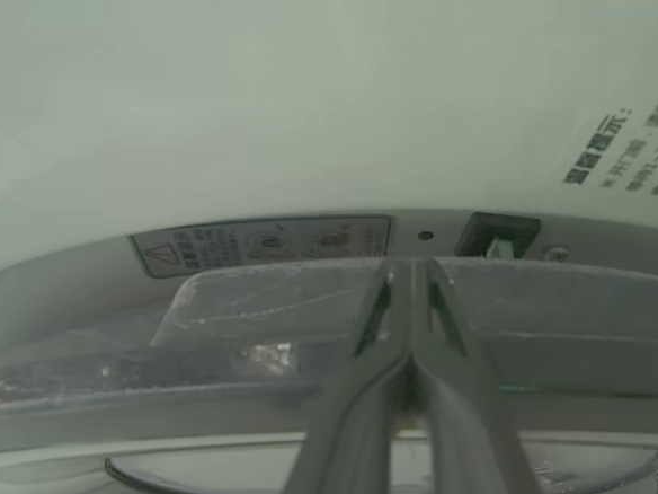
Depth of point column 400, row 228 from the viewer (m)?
0.150
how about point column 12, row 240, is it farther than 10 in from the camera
No.
